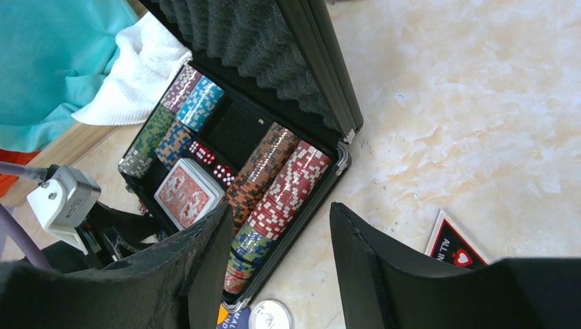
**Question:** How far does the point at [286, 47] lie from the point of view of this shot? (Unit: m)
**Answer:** 0.221 meters

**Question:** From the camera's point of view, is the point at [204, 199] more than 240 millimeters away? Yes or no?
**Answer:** yes

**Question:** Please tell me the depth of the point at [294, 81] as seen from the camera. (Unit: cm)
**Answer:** 27.3 centimeters

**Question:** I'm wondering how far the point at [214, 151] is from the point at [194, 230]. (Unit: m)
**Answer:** 0.297 meters

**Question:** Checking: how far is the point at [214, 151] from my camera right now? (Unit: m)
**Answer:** 0.389 meters

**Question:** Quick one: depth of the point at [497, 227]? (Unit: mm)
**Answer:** 251 millimeters

